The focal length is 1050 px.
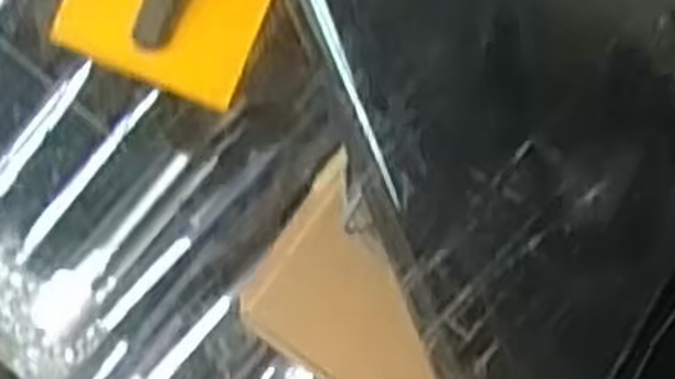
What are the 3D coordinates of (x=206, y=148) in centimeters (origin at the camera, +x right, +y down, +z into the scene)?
(-10.9, -3.4, 86.4)

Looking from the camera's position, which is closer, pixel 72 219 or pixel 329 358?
pixel 329 358

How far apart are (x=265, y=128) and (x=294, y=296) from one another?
6.54 inches

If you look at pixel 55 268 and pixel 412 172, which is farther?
pixel 55 268

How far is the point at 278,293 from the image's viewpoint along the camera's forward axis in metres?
0.756

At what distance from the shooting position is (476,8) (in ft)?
2.353

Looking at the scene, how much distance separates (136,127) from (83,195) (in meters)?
0.075

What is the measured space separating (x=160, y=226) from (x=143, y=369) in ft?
0.385

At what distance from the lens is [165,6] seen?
0.742 meters

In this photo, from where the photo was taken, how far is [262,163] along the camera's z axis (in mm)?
863

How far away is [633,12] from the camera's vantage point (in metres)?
0.663

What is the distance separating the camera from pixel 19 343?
3.495 ft

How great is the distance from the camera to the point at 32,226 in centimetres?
87.4

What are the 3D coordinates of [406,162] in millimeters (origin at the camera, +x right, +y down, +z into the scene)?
(45, -18, 710)

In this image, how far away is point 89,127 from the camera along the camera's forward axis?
0.870 m

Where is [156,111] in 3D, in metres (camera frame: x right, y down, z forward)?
(-0.151, -0.064, 0.865)

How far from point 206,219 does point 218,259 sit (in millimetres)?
34

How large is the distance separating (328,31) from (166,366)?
1.024 feet

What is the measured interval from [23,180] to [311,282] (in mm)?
275

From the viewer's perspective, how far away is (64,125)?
0.866 metres
